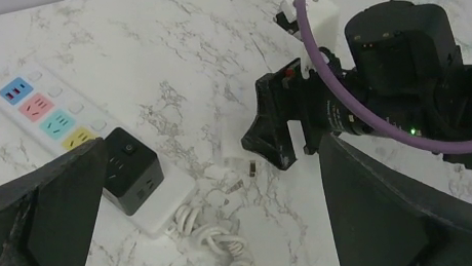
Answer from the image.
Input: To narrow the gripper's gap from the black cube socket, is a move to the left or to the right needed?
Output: left
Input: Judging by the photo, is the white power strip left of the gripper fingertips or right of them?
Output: left
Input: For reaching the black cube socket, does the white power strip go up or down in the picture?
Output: down
